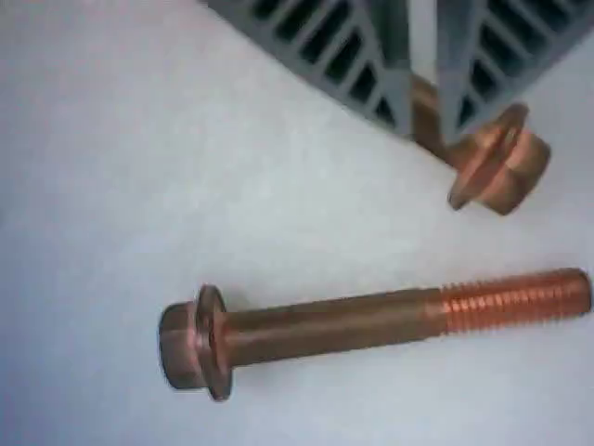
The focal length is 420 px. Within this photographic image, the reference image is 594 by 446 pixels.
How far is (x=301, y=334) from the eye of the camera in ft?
0.464

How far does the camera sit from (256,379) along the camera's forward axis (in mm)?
161

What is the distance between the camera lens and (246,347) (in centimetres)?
14.0

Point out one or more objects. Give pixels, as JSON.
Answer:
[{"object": "copper bolt", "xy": [497, 163]}]

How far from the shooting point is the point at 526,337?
0.541 ft

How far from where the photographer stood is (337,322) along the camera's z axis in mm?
143

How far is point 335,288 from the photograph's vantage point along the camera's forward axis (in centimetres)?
17.3

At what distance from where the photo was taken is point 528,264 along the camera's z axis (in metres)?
0.176

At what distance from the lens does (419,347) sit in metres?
0.164
